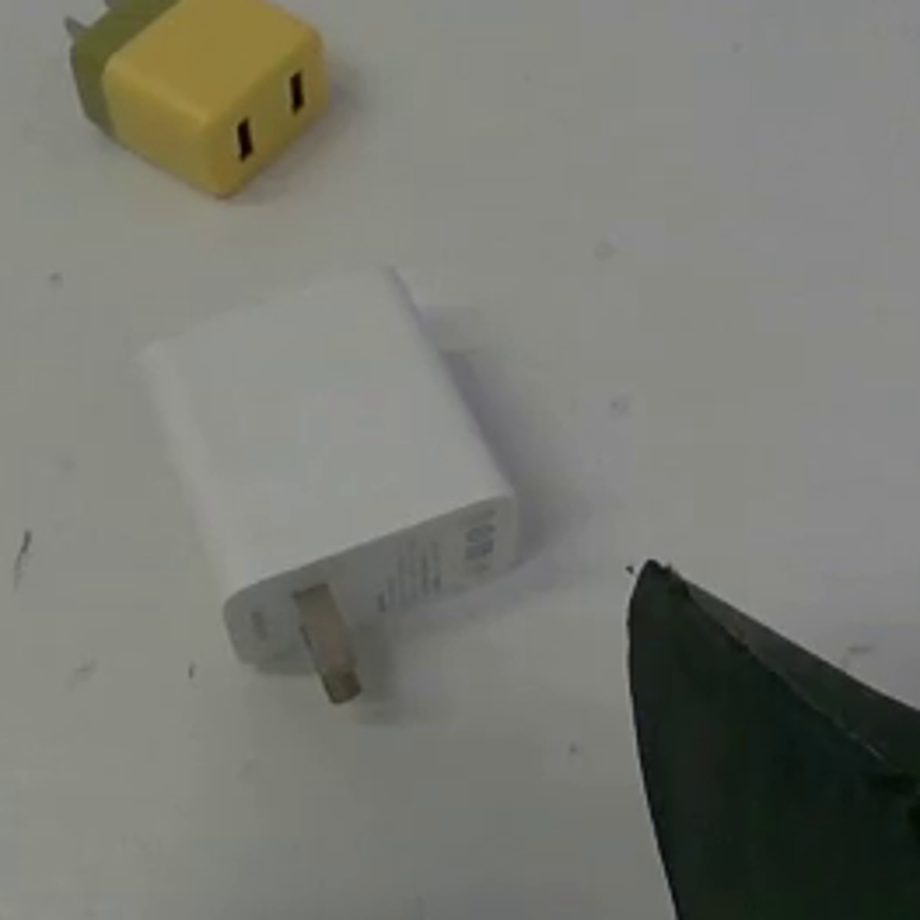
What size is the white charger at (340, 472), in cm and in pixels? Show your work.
True size: about 6.1 cm
Opposite edges: (280, 300), (389, 614)
Apparent size = sqrt((389 - 280)^2 + (614 - 300)^2) = 332 px
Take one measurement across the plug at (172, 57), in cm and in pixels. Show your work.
True size: about 5.2 cm
Opposite edges: (101, 14), (295, 133)
Apparent size = sqrt((295 - 101)^2 + (133 - 14)^2) = 228 px
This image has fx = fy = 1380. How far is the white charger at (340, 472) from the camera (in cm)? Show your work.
Distance = focal length * true size / apparent size = 1380 * 6.1 / 332 = 25.4 cm
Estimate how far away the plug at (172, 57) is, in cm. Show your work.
Distance = focal length * true size / apparent size = 1380 * 5.2 / 228 = 31.5 cm
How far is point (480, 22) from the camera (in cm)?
33.5
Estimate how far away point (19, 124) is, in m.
0.33
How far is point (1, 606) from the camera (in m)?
0.26
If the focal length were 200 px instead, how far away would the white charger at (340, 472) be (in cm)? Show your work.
Distance = focal length * true size / apparent size = 200 * 6.1 / 332 = 3.7 cm
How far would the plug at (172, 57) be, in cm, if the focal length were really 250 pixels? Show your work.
Distance = focal length * true size / apparent size = 250 * 5.2 / 228 = 5.7 cm
